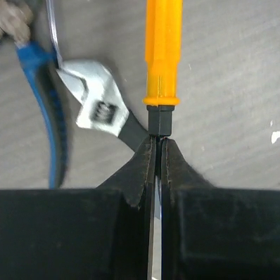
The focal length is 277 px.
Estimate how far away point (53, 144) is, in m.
0.201
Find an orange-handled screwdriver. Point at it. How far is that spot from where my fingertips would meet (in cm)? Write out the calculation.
Where the fingertips would meet: at (156, 143), depth ≈ 14.9 cm
Orange-handled screwdriver: at (164, 27), depth ≈ 12.9 cm
Ahead = object depth − fingertip depth = 12.9 − 14.9 = -2.0 cm
Right of the fingertips ≈ 0.4 cm
Down from the fingertips ≈ -5.7 cm
Total distance = √(ahead² + right² + down²) = √((-2.0)² + 0.4² + (-5.7)²) = 6.1 cm
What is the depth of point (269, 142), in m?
0.235
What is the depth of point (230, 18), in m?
0.207
